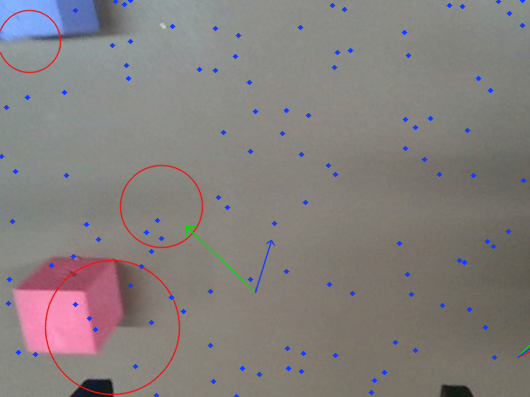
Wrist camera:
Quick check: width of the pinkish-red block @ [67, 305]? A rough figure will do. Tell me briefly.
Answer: The pinkish-red block @ [67, 305] measures 0.09 m across.
